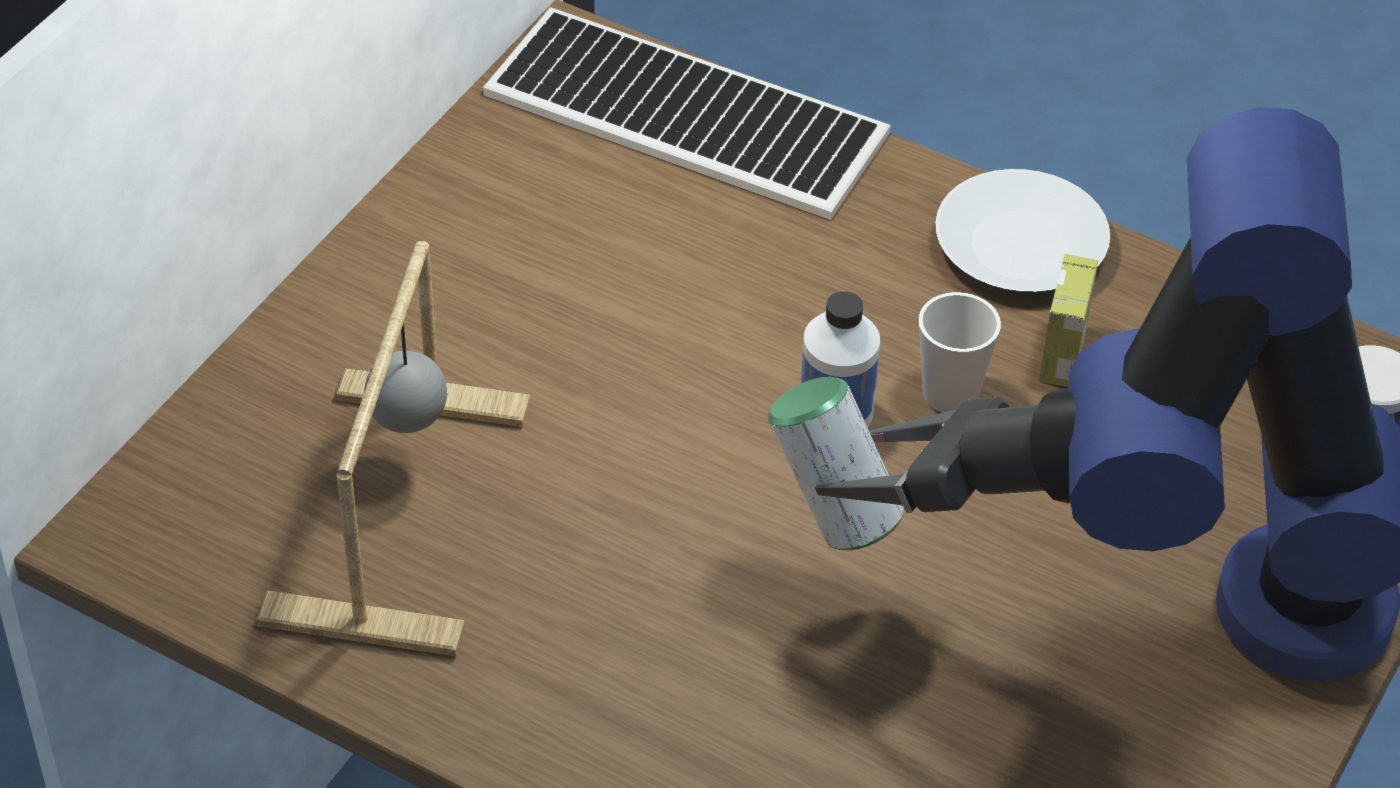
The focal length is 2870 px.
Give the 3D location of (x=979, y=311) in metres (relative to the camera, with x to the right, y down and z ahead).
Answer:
(0.234, -0.069, 2.398)

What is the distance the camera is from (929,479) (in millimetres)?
2080

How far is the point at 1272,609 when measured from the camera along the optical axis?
2244mm

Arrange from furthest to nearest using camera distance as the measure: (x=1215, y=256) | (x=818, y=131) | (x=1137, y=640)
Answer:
(x=818, y=131) > (x=1137, y=640) > (x=1215, y=256)

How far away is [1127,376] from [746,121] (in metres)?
0.73

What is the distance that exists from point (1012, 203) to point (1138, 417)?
2.129ft

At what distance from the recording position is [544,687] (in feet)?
7.29

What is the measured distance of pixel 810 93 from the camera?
3.79 metres

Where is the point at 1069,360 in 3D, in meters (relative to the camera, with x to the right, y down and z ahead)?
(0.312, -0.028, 2.422)

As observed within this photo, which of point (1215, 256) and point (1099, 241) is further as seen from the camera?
point (1099, 241)

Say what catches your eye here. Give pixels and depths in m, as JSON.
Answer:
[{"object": "plate", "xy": [1020, 228], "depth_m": 2.570}, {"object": "cup", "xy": [956, 348], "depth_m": 2.353}]

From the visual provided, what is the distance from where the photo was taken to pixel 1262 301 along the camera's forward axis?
1.95 meters

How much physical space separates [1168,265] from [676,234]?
1.439ft

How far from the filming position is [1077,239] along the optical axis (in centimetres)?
255.7

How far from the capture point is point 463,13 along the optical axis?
2618 mm

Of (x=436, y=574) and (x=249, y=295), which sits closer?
(x=436, y=574)

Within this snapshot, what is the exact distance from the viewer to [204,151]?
2.31 meters

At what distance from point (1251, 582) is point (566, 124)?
2.591ft
